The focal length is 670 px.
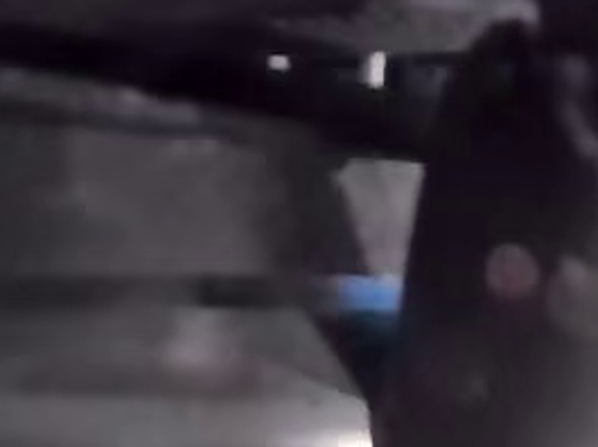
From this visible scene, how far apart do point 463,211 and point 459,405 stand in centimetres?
2.1

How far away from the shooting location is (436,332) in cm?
7.4

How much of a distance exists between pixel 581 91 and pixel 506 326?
2.3cm

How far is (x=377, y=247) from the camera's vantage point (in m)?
0.086

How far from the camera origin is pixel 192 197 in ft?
0.263

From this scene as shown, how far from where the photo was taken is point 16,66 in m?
0.073

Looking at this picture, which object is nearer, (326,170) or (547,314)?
(547,314)

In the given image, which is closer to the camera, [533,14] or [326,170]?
[533,14]

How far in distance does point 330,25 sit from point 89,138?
30 mm

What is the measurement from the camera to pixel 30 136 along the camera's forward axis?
0.074m

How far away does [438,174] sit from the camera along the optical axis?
2.75 inches

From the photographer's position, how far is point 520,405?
66mm

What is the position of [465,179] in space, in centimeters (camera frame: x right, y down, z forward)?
(1.6, -0.4, 6.7)

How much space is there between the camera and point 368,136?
82mm

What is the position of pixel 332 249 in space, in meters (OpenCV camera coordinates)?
(0.004, 0.003, 0.085)

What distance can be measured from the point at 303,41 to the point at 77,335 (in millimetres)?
45

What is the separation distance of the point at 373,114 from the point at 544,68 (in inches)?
1.07

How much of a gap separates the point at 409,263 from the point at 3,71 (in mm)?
50

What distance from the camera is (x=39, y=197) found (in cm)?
7.6

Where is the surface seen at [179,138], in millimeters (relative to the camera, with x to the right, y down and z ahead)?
(-14, -10, 78)
